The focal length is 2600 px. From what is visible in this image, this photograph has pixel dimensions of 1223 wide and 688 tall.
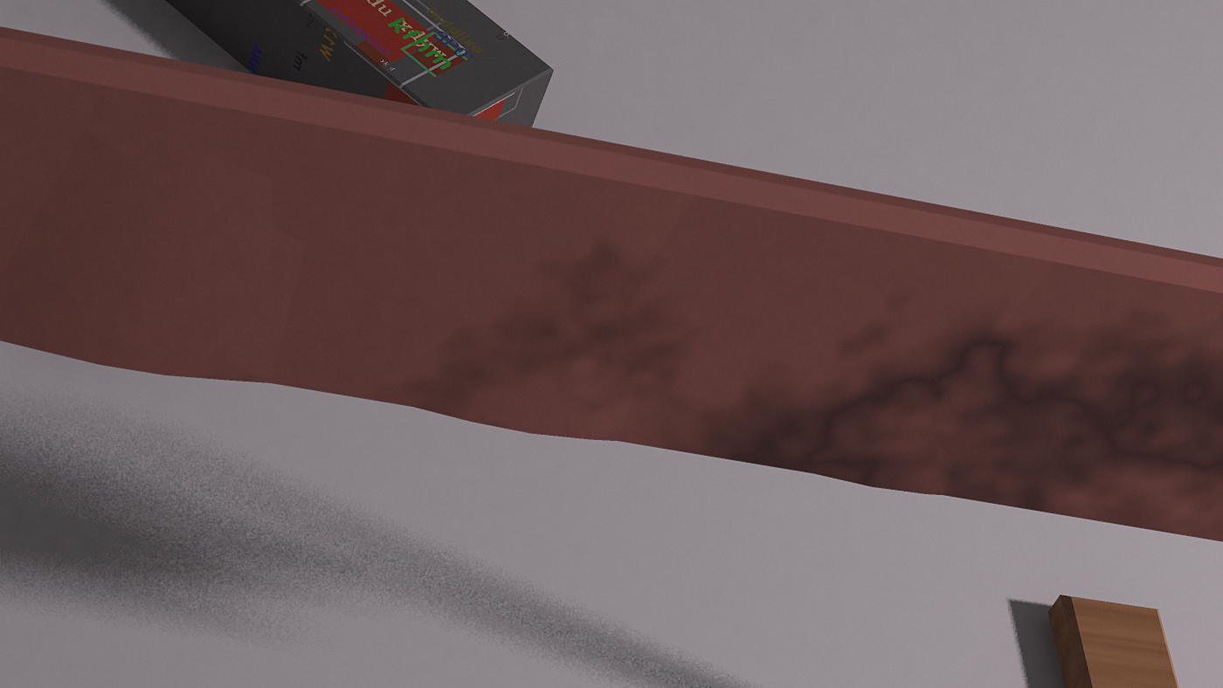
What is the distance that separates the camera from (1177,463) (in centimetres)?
53.6

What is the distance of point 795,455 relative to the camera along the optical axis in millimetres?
525

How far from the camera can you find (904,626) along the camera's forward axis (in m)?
0.700

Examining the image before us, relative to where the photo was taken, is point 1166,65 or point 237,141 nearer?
point 237,141

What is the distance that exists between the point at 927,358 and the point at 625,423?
0.200 feet

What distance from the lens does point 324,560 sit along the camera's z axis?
25.76 inches

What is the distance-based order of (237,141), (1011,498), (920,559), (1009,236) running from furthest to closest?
(920,559)
(1011,498)
(1009,236)
(237,141)

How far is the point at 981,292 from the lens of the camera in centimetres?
49.8

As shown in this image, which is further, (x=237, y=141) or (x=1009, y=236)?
(x=1009, y=236)

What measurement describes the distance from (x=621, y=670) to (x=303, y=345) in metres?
0.195

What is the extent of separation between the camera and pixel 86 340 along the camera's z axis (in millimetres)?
487

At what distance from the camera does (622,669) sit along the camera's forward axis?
2.166ft

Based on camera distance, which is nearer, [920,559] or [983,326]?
[983,326]

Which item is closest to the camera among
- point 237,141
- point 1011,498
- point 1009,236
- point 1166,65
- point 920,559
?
point 237,141

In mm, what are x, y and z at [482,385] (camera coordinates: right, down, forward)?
(-25, 8, 504)

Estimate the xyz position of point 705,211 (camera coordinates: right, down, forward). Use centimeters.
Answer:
(1.7, -2.4, 47.8)

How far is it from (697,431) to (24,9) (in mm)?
327

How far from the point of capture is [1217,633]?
73.5cm

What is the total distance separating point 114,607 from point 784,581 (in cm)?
18.1

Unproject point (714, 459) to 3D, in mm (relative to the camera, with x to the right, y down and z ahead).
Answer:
(28, 32, 721)

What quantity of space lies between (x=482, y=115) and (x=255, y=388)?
11.0 centimetres

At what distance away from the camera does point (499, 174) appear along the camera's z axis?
0.467m

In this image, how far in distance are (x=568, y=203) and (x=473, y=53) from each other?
286 mm
